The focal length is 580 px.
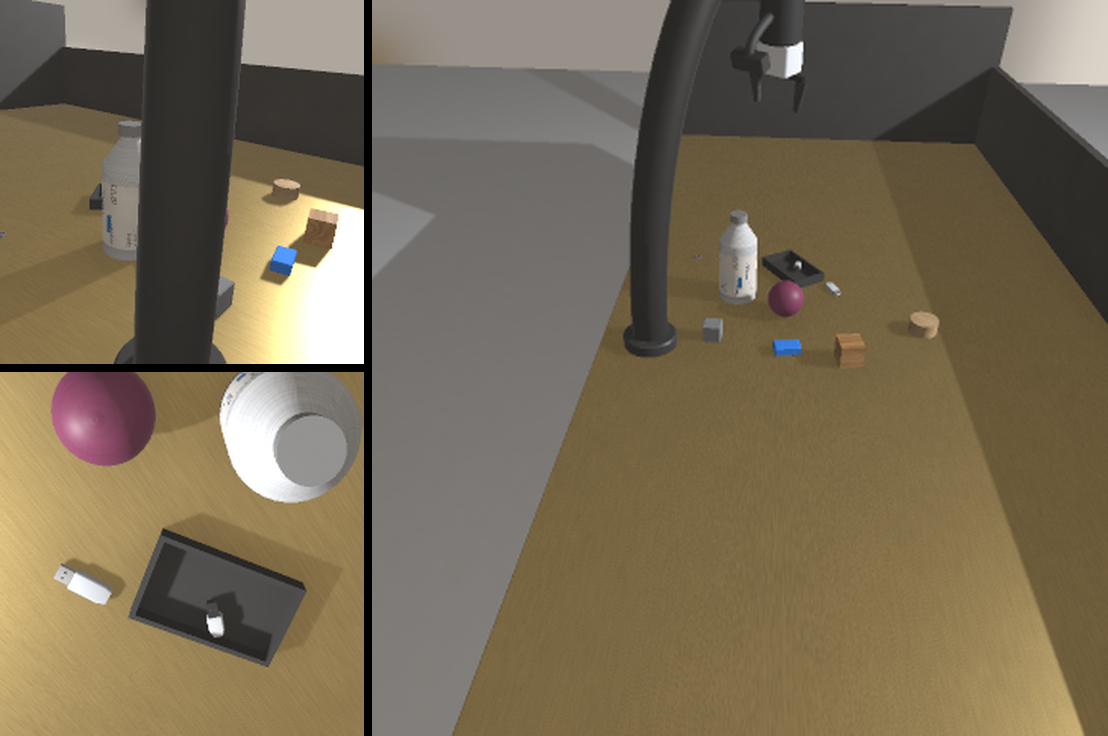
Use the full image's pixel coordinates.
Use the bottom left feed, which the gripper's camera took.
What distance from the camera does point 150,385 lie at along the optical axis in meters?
0.393

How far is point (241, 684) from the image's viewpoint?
46.6cm

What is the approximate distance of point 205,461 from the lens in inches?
16.06

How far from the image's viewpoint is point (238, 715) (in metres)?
0.476

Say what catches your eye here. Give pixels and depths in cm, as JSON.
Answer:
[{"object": "ball", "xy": [103, 412], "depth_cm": 33.8}, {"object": "tray", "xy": [235, 591], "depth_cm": 43.6}, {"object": "bottle", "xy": [299, 440], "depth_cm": 24.1}, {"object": "plug", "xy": [215, 618], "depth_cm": 43.3}]
